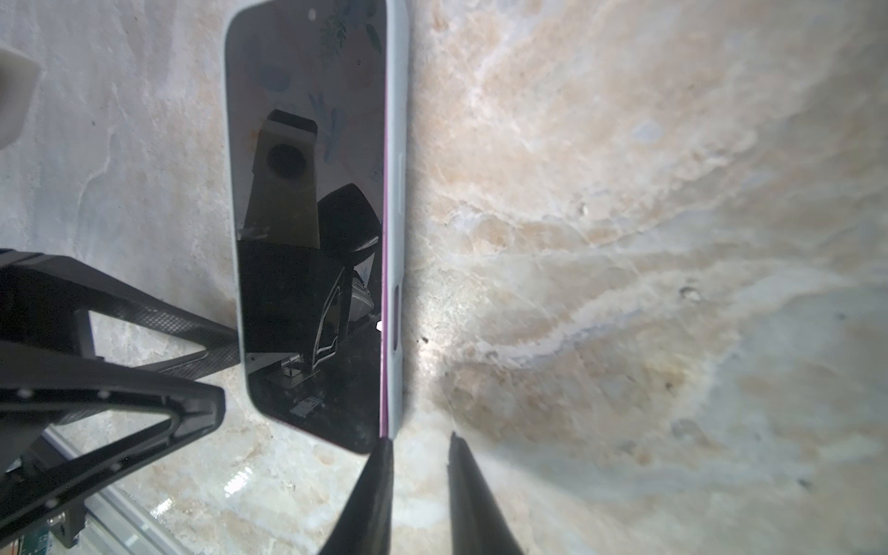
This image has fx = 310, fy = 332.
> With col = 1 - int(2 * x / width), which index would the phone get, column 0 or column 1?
Column 1.
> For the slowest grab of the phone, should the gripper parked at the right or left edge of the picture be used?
Right.
